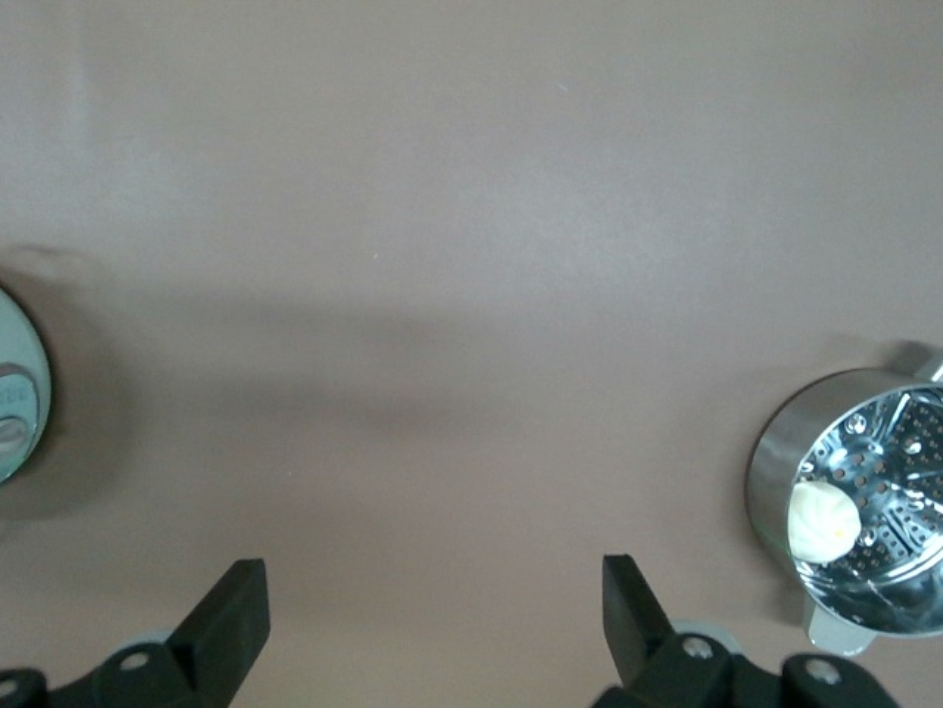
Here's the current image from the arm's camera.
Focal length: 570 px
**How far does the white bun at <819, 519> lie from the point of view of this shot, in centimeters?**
54.0 cm

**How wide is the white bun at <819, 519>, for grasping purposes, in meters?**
0.068 m

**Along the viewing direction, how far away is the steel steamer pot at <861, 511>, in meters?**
0.581 m

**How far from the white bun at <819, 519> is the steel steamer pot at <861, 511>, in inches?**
3.1 in

